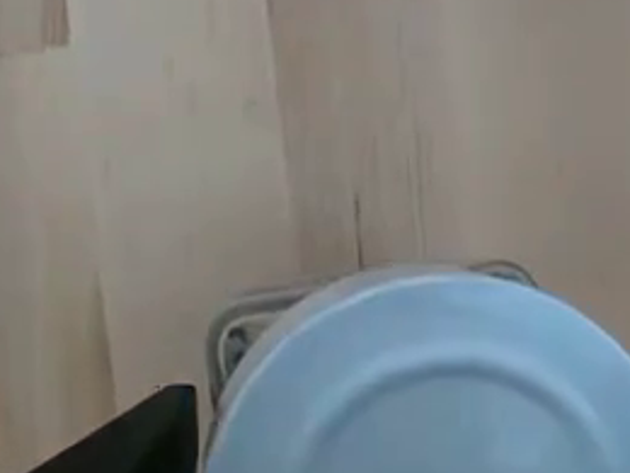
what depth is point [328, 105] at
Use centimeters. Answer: 17.8cm
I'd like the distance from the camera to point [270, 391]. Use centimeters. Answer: 7.1cm
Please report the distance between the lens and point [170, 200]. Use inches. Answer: 6.9in
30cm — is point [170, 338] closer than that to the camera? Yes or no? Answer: yes
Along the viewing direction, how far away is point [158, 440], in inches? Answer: 3.3in
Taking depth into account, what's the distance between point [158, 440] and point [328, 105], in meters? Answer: 0.109m
